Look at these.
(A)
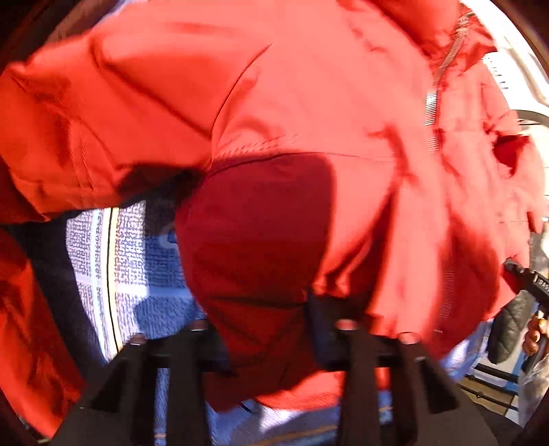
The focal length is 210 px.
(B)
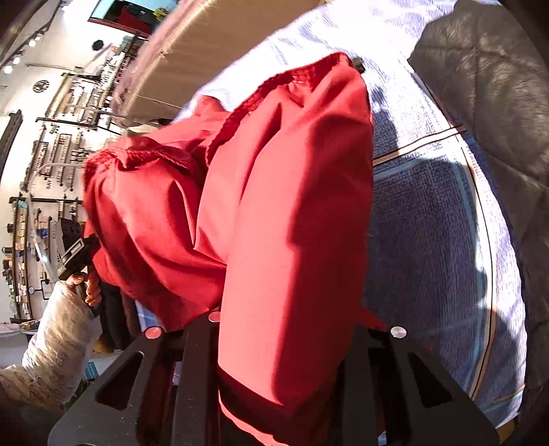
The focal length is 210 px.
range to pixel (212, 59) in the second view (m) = 0.730
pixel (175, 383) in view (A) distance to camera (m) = 0.048
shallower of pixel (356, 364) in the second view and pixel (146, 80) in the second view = pixel (356, 364) in the second view
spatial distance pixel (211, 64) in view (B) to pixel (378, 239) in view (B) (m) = 1.040
